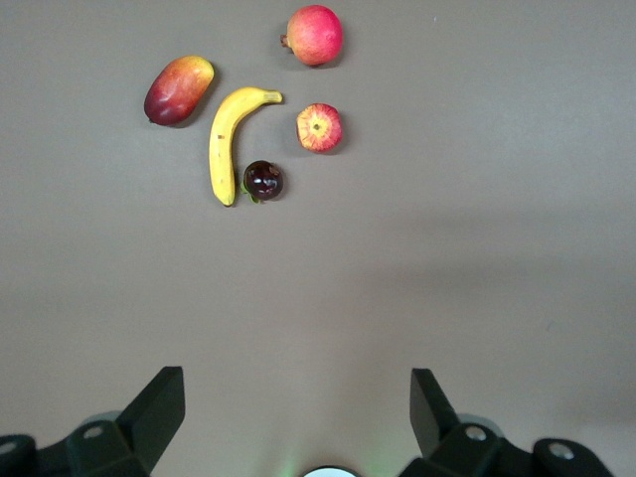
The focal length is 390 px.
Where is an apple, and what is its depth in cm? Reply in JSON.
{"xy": [318, 127], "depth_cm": 54.5}
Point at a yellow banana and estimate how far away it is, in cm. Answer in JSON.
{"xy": [230, 138], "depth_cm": 58.2}
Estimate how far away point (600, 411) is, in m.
0.673
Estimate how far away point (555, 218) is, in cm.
61.5
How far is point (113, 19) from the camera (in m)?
0.588
